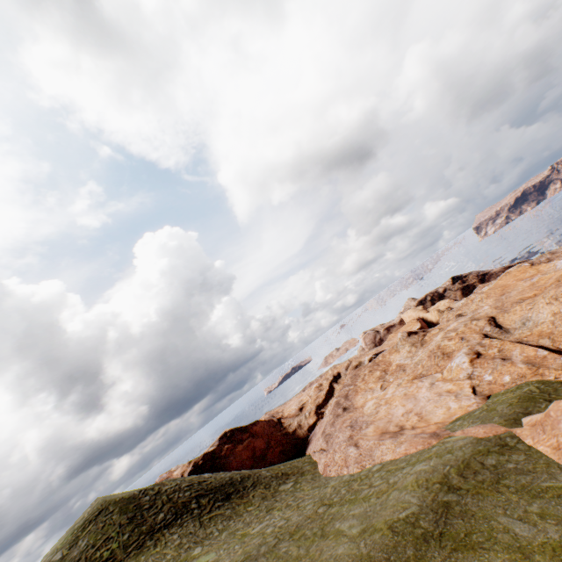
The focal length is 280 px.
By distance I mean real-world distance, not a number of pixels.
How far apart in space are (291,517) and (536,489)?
13919 mm

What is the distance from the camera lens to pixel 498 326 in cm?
2930

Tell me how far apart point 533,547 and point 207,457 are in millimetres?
38220

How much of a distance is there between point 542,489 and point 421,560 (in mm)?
5409

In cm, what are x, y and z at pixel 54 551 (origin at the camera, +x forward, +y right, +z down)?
(2392, -1925, 2299)

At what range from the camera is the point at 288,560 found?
12945 mm

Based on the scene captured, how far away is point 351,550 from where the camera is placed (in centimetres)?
1115

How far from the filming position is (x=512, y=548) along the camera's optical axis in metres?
8.58

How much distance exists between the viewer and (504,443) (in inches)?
551

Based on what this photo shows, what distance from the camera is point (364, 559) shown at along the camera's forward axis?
33.1 feet

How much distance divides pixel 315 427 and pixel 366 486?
115 ft

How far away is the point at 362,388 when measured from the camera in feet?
139

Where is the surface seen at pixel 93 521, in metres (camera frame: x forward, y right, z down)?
(24.66, -16.45, 21.07)

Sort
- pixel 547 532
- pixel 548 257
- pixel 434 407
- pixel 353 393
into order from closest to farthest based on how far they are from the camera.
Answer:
1. pixel 547 532
2. pixel 434 407
3. pixel 353 393
4. pixel 548 257

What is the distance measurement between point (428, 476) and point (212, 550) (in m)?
14.9

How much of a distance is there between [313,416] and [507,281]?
38.5 m

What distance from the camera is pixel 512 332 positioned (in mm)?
27922

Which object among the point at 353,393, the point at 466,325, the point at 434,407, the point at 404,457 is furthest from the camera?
the point at 353,393

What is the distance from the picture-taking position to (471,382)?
2428 cm

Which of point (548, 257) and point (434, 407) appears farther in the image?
point (548, 257)

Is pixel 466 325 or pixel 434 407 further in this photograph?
pixel 466 325

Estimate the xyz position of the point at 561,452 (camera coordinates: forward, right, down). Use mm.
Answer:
(11727, 11708, 7164)

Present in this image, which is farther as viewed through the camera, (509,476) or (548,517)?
(509,476)
